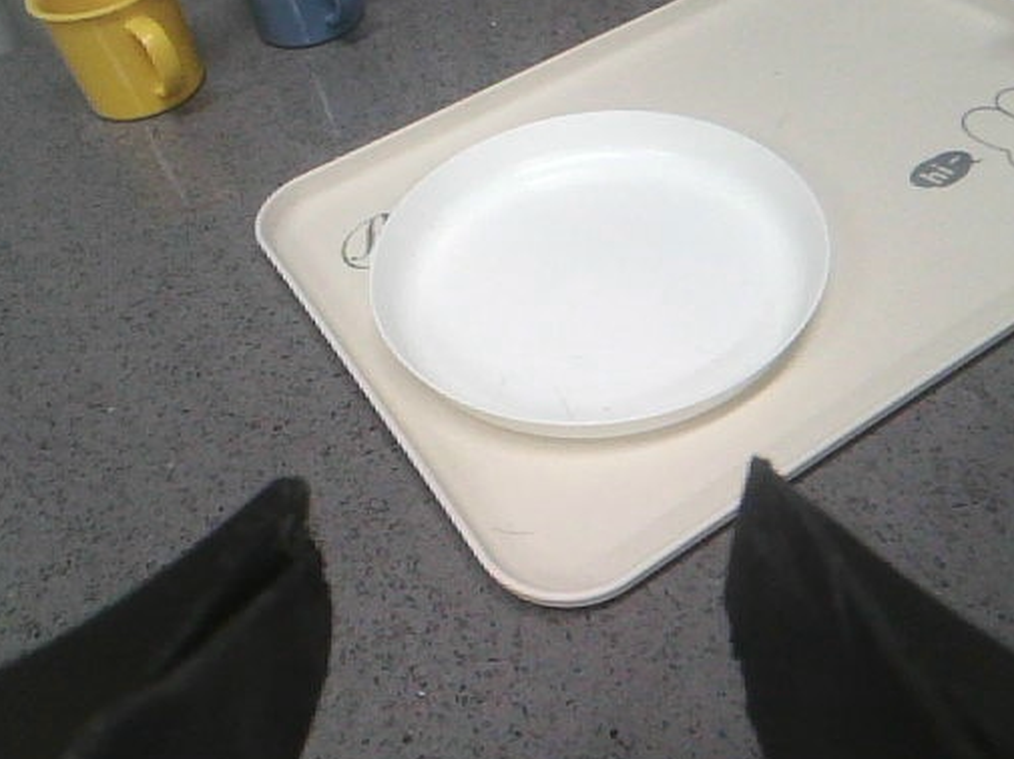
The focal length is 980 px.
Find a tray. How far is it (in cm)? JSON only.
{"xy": [982, 147], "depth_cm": 43.2}
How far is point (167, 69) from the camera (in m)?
0.520
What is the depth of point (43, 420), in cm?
39.9
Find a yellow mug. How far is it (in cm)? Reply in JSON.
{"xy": [107, 7], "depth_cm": 54.7}
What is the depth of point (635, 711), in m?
0.285
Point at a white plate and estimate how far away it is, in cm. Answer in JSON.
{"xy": [595, 274], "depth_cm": 40.8}
